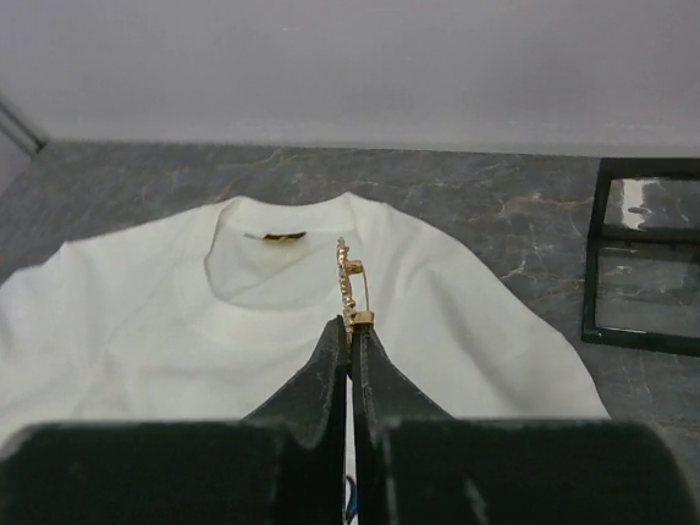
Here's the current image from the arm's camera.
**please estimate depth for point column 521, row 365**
Point column 521, row 365 sits about 26.5 cm away.

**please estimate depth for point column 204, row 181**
Point column 204, row 181 sits about 47.5 cm away.

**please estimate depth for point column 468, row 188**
Point column 468, row 188 sits about 36.7 cm away.

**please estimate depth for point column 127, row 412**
Point column 127, row 412 sits about 33.7 cm away.

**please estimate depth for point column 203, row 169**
Point column 203, row 169 sits about 48.9 cm away.

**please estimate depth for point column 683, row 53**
Point column 683, row 53 sits about 30.0 cm away.

